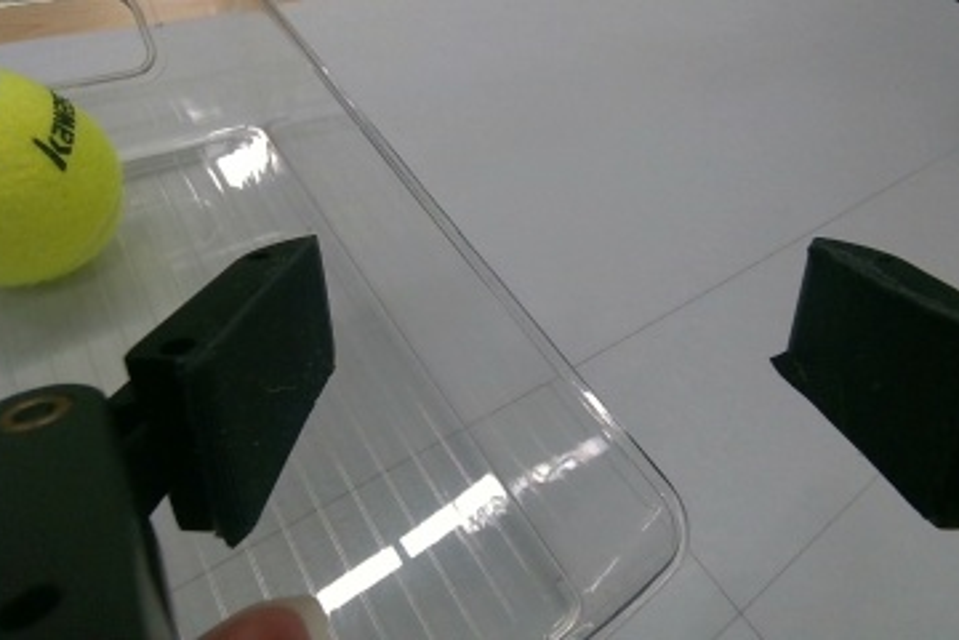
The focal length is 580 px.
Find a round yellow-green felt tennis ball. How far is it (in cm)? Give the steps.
Position in the image: (19, 182)
Edge pixels: (41, 86), (41, 281)
Span in pixels = 281 - 86 = 195 px
Actual span ≈ 6.1 cm
Distance = focal length * actual span / span in pixels = 580 * 6.1 / 195 = 18.1 cm
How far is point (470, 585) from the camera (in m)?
0.166
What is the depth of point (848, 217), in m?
0.291
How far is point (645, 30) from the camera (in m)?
0.387
